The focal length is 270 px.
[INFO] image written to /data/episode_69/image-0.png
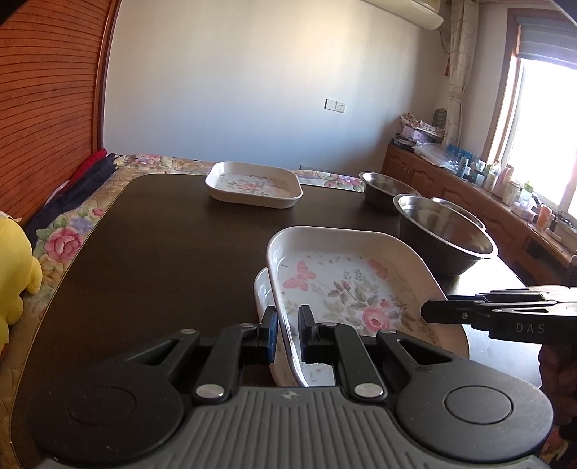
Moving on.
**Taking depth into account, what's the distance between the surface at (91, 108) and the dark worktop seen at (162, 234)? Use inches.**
41.1

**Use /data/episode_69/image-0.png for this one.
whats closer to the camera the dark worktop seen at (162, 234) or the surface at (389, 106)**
dark worktop seen at (162, 234)

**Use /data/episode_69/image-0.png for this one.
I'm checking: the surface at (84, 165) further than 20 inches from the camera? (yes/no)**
Yes

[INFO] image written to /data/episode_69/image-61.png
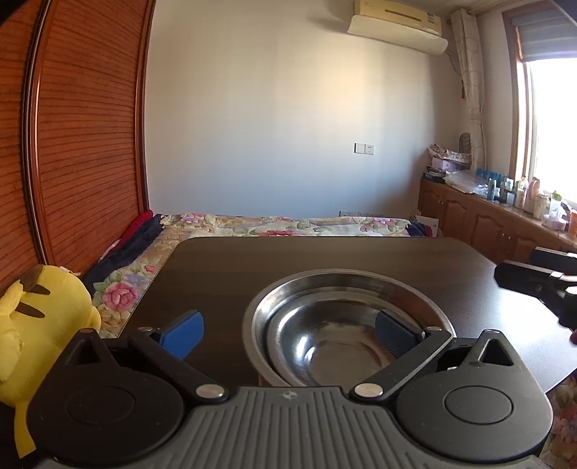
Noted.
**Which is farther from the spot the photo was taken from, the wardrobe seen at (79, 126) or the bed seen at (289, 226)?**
bed

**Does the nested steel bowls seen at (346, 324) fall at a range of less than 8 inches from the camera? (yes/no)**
No

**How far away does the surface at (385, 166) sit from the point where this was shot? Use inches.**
84.5

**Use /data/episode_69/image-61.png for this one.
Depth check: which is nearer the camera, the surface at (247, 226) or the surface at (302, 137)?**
surface at (247, 226)

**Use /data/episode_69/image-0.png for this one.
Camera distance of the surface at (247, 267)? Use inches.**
10.4

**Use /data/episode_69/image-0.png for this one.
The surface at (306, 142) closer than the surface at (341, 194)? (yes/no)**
No

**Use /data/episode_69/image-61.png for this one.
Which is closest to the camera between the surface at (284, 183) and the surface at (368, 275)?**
surface at (368, 275)

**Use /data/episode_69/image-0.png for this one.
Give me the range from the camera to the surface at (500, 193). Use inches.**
51.2

